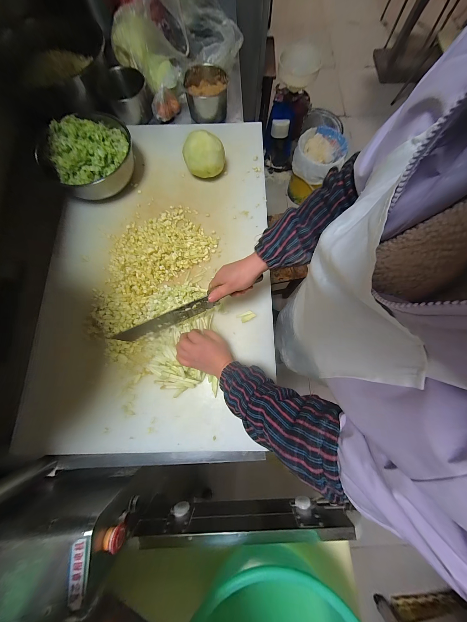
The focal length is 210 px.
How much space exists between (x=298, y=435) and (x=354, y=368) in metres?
0.136

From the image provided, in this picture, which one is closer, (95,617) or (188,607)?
(95,617)

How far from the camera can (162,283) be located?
57.7cm

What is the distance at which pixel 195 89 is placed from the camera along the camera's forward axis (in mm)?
671

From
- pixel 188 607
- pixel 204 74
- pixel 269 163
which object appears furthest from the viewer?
pixel 269 163

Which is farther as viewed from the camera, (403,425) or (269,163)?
(269,163)

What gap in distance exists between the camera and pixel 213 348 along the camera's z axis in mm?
457

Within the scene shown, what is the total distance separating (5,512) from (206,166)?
0.917m

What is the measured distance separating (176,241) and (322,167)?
1199mm

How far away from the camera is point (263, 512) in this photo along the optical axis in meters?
0.535

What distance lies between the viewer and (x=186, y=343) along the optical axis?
1.487 feet

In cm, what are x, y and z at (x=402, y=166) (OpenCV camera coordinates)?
(14.3, -12.3, 17.5)

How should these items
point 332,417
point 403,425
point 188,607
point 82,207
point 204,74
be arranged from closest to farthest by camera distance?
1. point 403,425
2. point 332,417
3. point 188,607
4. point 82,207
5. point 204,74

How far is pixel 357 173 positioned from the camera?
0.283 m

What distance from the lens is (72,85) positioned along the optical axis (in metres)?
0.621

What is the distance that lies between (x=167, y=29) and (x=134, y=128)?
1.581 ft

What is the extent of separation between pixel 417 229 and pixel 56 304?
735 millimetres

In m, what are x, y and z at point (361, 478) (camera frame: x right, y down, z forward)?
(0.122, 0.159, 0.196)

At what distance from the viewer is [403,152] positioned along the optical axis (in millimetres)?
176

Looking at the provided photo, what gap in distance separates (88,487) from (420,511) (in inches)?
24.78

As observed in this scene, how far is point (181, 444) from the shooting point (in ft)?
1.587

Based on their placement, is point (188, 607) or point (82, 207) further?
point (82, 207)

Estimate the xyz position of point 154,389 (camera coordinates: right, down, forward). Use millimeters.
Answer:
(-196, 196, 513)
